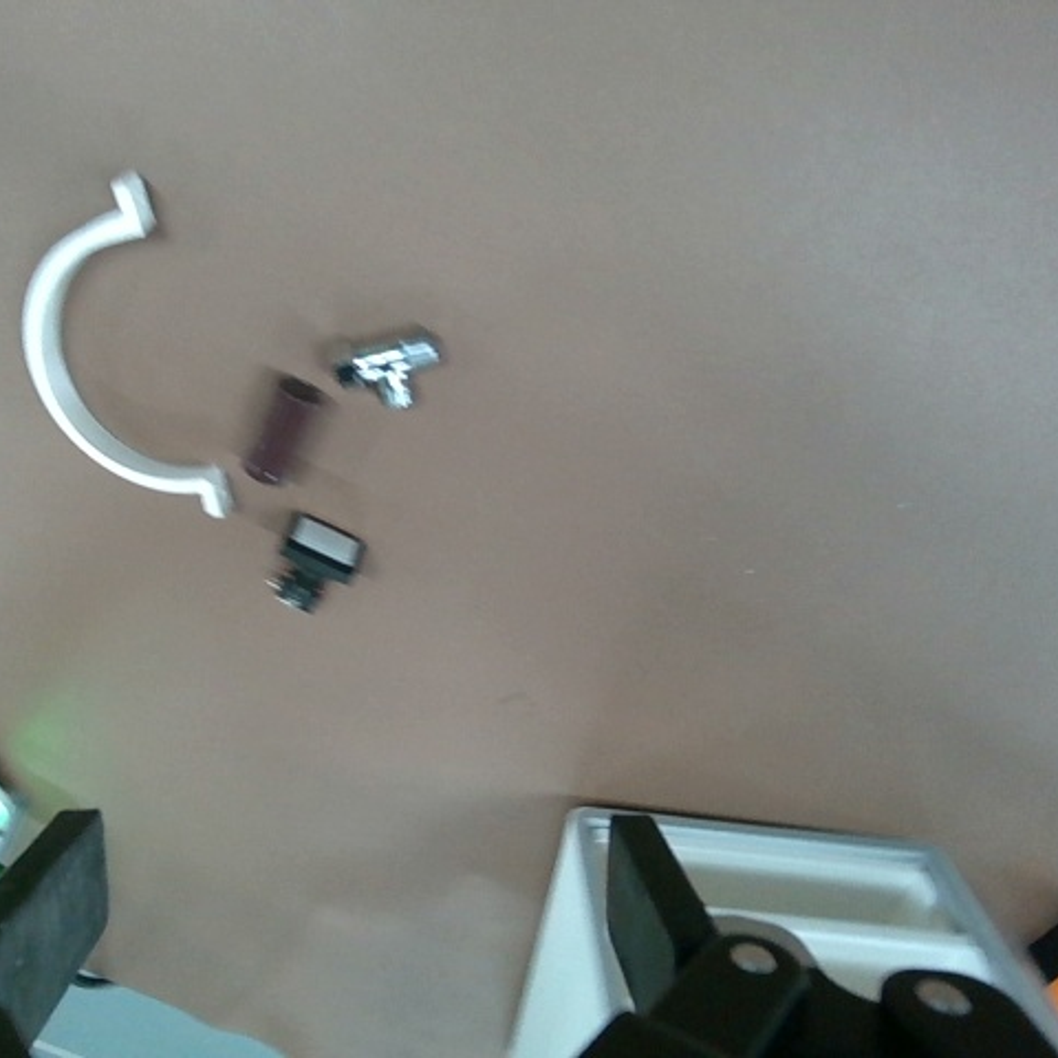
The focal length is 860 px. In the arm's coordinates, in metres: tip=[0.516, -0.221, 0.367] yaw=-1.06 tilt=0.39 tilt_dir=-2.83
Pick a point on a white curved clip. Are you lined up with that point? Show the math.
White curved clip: pixel (131, 221)
Where the gripper would land: (441, 356)
Gap right in the picture ~ -0.167 m
Gap up in the picture ~ 0.079 m
Picture right, in the arm's axes = (cos(yaw), sin(yaw)) = (cos(-1.06), sin(-1.06)) = (0.489, -0.872)
Picture up, in the arm's axes = (-sin(yaw), cos(yaw)) = (0.872, 0.489)
Move = gap right * picture right + gap up * picture up = -0.167 * (0.489, -0.872) + 0.079 * (0.872, 0.489) = (-0.013, 0.184) m
Goal = tip + move = (0.516, -0.221) + (-0.013, 0.184) = (0.503, -0.037) m
Distance to move = sqrt((-0.013)**2 + 0.184**2) = 0.184 m
Lined up (within 0.02 m)? 0.184 >= 0.02, so no
